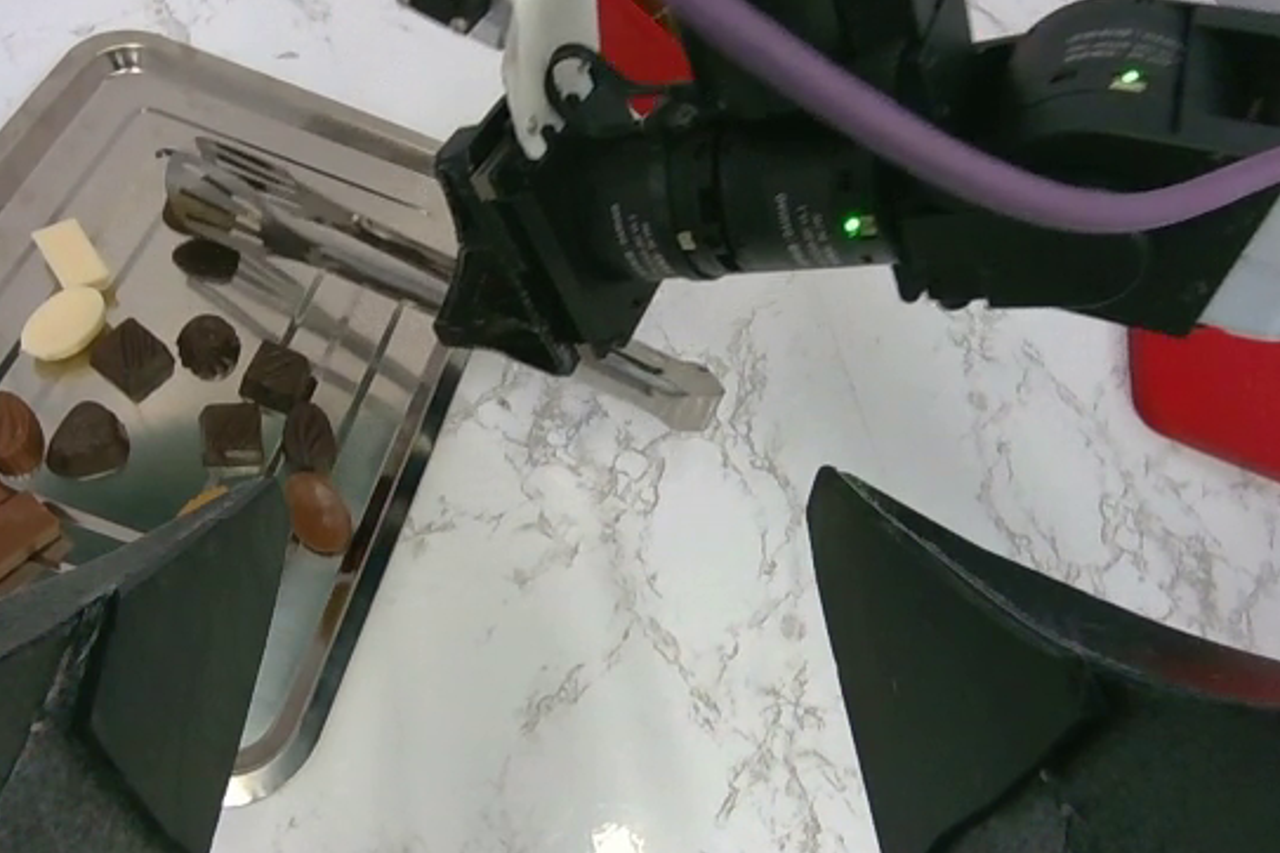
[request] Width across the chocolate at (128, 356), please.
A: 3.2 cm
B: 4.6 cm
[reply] A
